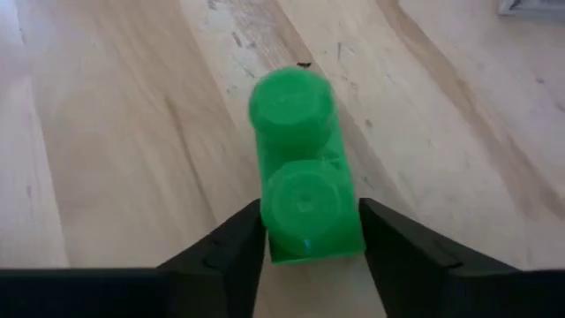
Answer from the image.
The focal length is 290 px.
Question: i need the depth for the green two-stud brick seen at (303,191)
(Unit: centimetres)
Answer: 8.1 cm

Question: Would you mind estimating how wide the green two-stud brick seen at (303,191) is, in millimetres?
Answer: 29 mm

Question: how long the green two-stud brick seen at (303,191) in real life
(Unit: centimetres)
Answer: 5.9 cm

